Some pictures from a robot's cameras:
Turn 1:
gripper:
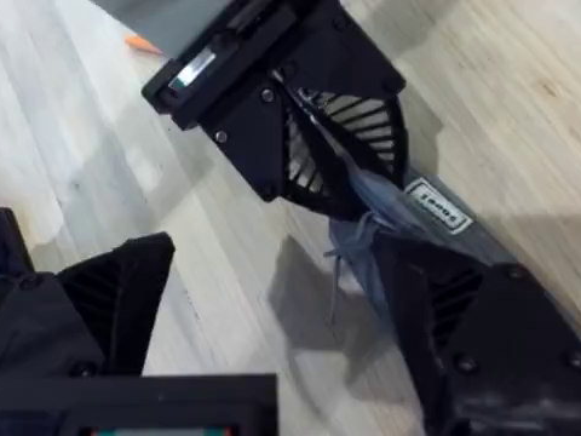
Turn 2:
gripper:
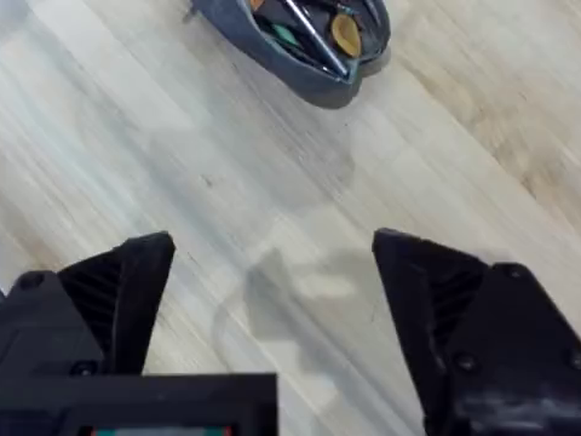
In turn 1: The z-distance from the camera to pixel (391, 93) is twenty centimetres.
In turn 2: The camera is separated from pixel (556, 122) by forty-one centimetres.
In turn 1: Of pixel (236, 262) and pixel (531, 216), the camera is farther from pixel (236, 262).
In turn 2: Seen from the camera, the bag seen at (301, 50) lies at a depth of forty centimetres.
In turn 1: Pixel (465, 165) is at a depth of twenty-eight centimetres.
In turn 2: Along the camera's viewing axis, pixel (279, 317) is forty-three centimetres out.
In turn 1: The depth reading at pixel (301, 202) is twenty-three centimetres.
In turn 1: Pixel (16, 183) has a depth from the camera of forty-four centimetres.
